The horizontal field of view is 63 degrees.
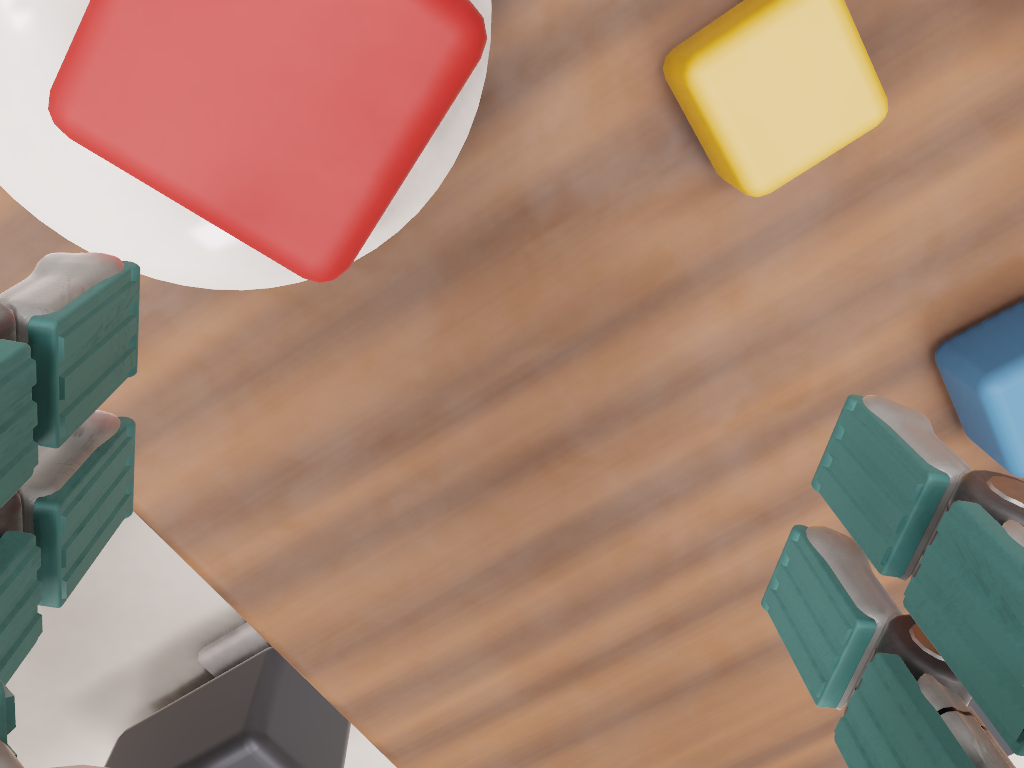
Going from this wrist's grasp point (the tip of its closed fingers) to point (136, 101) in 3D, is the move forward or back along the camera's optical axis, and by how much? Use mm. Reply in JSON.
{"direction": "forward", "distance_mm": 65}

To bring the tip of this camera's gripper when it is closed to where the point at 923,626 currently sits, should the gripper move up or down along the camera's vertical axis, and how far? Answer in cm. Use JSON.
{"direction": "down", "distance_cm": 2.3}

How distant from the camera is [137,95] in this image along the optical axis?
213mm

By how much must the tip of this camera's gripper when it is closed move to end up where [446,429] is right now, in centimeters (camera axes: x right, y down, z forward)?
(-2.7, 1.0, 24.7)

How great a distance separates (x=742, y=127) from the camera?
11.71 inches

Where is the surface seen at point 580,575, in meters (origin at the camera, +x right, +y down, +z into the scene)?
(0.036, 0.101, 0.436)

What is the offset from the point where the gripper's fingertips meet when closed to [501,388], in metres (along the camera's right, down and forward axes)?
(0.000, -0.010, 0.240)

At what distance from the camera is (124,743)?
141.8 centimetres

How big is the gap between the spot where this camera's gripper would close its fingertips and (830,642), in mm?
67

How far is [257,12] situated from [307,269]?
0.067 meters

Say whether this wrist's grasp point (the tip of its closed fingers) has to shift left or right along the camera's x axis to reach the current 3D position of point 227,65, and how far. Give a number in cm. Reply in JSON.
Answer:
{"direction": "left", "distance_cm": 6.8}

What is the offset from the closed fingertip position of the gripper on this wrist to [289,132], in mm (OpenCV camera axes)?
(-54, -78, 70)

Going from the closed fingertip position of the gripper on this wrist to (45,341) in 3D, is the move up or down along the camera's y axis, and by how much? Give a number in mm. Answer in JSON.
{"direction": "up", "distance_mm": 17}

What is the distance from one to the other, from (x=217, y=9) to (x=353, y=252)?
0.229 ft

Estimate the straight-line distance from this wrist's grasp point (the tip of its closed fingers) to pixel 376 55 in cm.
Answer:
11.9

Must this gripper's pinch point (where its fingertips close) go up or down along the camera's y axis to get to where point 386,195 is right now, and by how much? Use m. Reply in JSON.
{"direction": "up", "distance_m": 0.065}

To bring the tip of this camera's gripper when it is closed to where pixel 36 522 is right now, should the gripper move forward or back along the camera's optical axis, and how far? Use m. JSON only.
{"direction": "back", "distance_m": 0.030}

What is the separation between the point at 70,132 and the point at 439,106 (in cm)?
9.7

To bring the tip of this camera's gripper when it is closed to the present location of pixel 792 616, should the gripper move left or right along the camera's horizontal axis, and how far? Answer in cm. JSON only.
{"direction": "right", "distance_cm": 5.6}

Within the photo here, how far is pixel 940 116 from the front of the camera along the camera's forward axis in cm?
34.6
